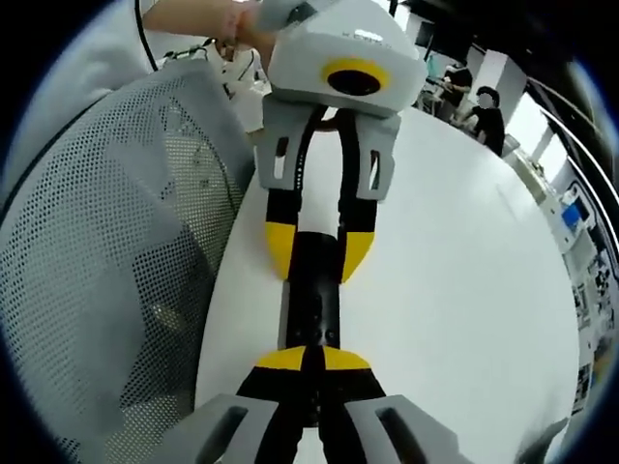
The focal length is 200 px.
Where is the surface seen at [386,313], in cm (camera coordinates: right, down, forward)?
(6.4, 5.7, 15.8)

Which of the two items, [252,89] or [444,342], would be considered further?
[252,89]

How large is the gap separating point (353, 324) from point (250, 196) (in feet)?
0.526

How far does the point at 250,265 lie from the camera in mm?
165

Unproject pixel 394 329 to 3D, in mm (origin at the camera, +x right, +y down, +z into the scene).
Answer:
(70, 69, 152)

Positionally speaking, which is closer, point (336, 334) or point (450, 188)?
point (336, 334)

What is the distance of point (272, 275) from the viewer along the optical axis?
0.535ft

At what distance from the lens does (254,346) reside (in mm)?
131

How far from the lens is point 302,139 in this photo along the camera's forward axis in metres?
0.120

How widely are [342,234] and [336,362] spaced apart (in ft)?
0.305

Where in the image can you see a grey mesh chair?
(106,271)

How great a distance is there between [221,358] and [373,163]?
17.9 centimetres

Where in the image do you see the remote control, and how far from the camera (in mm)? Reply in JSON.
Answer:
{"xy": [311, 300], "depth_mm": 146}

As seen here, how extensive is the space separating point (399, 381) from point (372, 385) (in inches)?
3.83

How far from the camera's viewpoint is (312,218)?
201 mm

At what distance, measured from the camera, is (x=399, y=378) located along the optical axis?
0.129 m

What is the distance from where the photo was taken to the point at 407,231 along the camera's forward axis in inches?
8.36

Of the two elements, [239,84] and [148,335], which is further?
[239,84]

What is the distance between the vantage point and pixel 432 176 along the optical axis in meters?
0.297
